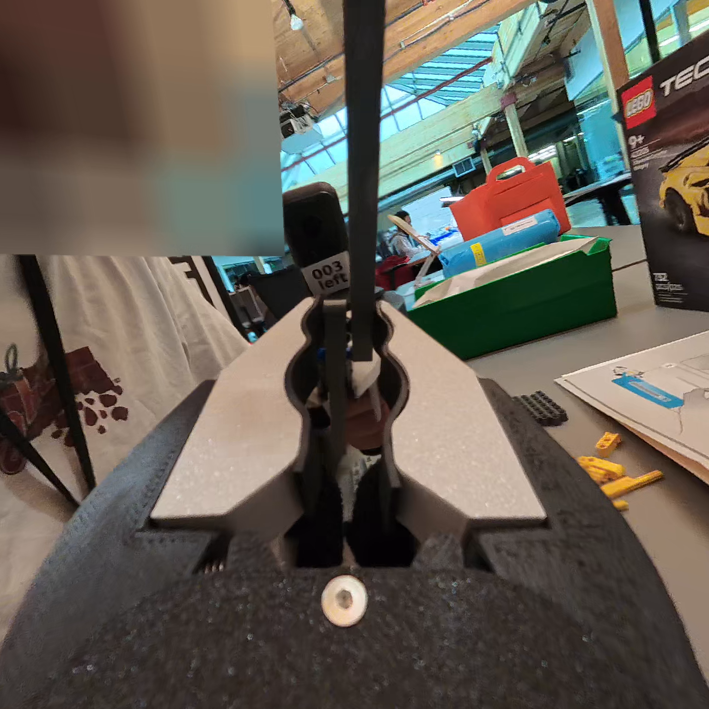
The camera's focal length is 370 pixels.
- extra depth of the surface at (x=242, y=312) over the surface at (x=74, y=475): 296.6 cm
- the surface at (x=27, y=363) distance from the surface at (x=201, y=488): 32.3 cm
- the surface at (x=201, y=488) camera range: 6.9 cm
